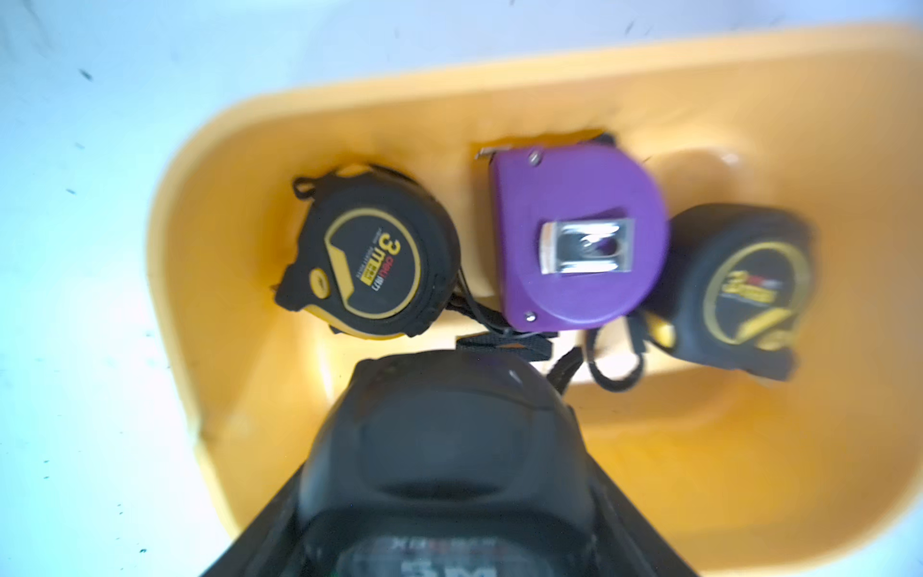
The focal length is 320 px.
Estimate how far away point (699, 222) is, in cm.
12.6
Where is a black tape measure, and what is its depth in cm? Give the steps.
Position in the image: (373, 271)
Opposite edges: (298, 240), (459, 265)
Size in pixels = sqrt((459 - 298)^2 + (265 - 240)^2) = 163 px
Actual size ≈ 6.1 cm
Distance = focal length * actual size / size in pixels = 320 * 6.1 / 163 = 12.0 cm
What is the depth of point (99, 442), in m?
0.180
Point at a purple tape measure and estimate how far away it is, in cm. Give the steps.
Position in the image: (581, 211)
Opposite edges: (497, 240), (667, 225)
Size in pixels = sqrt((667 - 497)^2 + (240 - 225)^2) = 171 px
Actual size ≈ 6.4 cm
Distance = focal length * actual size / size in pixels = 320 * 6.4 / 171 = 12.0 cm
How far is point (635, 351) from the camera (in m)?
0.141
